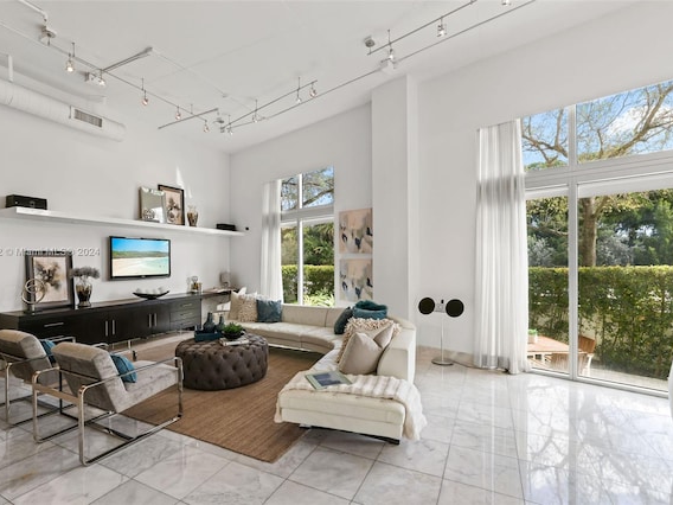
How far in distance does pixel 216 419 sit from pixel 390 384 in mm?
1703

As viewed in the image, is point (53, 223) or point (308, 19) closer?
point (308, 19)

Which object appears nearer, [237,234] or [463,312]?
[463,312]

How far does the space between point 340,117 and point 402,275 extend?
128 inches

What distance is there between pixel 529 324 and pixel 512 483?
2921 millimetres

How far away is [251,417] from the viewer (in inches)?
132

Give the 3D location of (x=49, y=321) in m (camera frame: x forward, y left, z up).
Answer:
(4.62, 3.88, -0.94)

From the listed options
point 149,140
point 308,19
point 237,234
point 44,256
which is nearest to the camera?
point 308,19

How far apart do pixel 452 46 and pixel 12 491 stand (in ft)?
20.6

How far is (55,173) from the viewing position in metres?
5.30

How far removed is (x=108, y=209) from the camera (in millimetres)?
5992

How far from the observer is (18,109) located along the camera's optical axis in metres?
4.77

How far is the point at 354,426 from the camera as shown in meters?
2.78

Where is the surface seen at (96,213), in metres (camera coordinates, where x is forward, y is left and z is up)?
(5.82, 4.06, 0.65)

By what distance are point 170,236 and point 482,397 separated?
625 cm

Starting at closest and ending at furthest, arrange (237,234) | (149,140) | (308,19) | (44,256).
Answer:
(308,19) < (44,256) < (149,140) < (237,234)

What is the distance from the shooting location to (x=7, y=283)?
4.76 meters

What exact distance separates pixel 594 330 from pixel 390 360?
117 inches

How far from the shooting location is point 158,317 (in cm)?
613

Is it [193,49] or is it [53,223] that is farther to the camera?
[53,223]

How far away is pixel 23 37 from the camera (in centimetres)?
397

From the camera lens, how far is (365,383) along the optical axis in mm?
3012

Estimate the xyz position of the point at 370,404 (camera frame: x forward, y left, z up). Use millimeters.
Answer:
(2739, -259, -1186)
